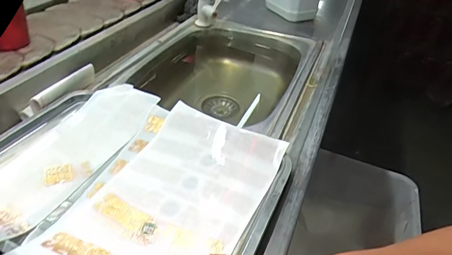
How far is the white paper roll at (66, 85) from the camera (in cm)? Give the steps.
Edge pixels: (31, 108), (94, 71)
Actual span ≈ 12.3 cm
Span in pixels = sqrt((94 - 31)^2 + (108 - 71)^2) = 73 px
Focal length ≈ 360 px
Depth = focal length * actual span / span in pixels = 360 * 12.3 / 73 = 60.7 cm
